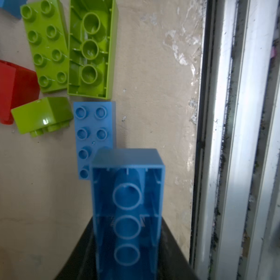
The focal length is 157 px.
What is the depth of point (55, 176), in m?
0.161
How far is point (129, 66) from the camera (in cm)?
13.3
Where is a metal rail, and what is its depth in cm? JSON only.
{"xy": [229, 145], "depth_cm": 14.1}
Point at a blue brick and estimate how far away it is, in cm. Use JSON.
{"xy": [127, 206], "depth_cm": 7.0}
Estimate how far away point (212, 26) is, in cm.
12.3
